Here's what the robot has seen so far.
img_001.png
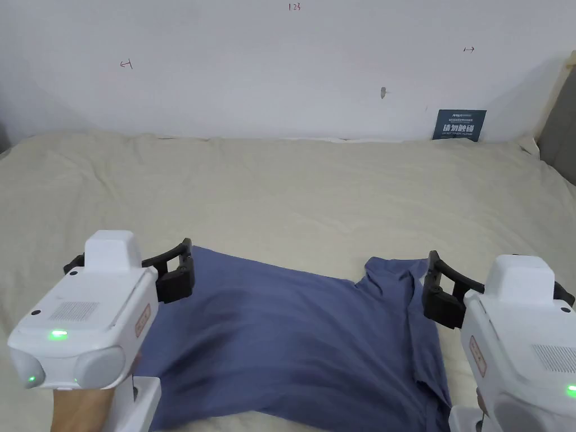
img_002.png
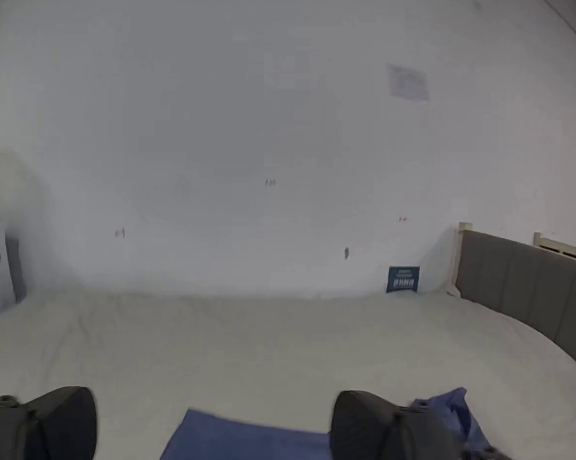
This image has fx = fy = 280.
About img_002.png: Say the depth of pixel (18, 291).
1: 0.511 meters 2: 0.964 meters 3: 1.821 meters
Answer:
2
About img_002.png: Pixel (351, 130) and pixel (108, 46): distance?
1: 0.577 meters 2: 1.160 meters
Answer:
2
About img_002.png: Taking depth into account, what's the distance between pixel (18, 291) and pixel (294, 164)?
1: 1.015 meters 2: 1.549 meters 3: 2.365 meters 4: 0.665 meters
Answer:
2
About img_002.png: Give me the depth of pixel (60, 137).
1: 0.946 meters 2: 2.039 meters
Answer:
1
